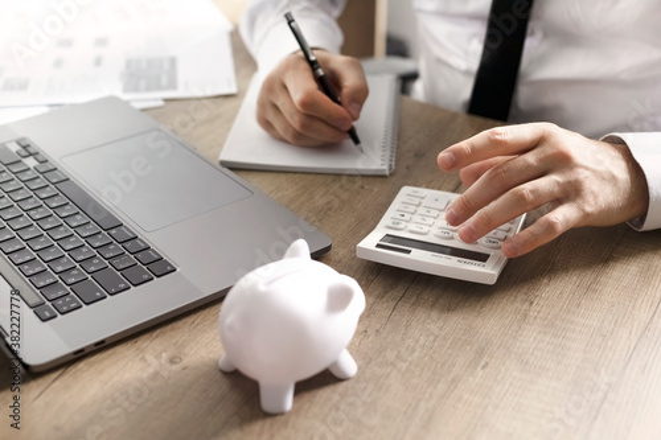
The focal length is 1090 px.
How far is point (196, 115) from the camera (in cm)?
105.5
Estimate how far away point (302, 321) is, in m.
0.670
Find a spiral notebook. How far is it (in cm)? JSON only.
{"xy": [324, 157], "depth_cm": 96.3}
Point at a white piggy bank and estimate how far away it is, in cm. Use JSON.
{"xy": [290, 325], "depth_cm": 66.9}
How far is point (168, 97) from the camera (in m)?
1.093
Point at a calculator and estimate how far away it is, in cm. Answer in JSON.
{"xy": [434, 239], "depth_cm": 81.6}
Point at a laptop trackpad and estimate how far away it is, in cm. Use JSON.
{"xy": [155, 179], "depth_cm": 90.8}
